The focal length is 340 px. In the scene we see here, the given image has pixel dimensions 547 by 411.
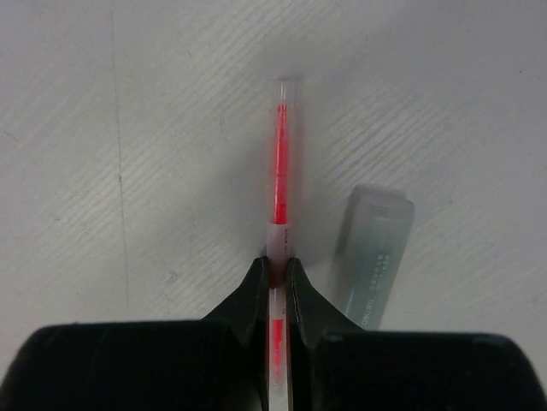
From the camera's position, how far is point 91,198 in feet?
0.46

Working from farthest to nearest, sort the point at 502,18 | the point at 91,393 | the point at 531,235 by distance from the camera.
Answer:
the point at 531,235 > the point at 502,18 > the point at 91,393

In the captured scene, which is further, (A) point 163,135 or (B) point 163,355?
(A) point 163,135

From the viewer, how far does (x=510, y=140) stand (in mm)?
129

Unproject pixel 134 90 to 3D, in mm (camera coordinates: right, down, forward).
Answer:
(-54, -45, 124)

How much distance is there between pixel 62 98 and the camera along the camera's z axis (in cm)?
12.5

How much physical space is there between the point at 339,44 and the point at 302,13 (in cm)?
1.6

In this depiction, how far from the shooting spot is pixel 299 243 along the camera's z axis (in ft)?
0.48

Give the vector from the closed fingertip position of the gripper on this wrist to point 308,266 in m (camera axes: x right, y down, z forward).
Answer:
(0.014, 0.007, 0.001)

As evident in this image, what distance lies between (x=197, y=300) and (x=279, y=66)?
11.0 centimetres

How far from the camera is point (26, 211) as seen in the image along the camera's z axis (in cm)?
14.3

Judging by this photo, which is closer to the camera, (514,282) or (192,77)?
(192,77)

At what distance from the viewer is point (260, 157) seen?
0.436 ft

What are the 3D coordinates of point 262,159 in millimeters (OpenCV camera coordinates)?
(-7, -20, 133)

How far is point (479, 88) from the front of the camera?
4.80 inches

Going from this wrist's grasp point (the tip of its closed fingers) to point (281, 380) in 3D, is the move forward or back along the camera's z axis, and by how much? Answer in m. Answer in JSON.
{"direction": "forward", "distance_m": 0.027}

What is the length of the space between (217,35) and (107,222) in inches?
3.51

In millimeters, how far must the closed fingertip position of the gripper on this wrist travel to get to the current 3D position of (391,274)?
52

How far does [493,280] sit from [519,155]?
0.193ft

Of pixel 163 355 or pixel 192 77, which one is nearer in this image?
pixel 163 355

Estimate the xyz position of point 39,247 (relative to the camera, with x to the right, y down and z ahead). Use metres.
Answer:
(-0.109, 0.017, 0.150)

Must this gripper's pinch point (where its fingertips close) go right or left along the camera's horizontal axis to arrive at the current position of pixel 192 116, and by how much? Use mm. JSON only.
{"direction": "left", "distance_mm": 32}

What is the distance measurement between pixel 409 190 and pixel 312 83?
0.191 feet

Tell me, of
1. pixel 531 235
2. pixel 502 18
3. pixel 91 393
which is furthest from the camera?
pixel 531 235

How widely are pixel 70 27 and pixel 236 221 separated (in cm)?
9.2

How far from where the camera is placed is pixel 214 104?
0.412ft

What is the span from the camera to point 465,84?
12.1cm
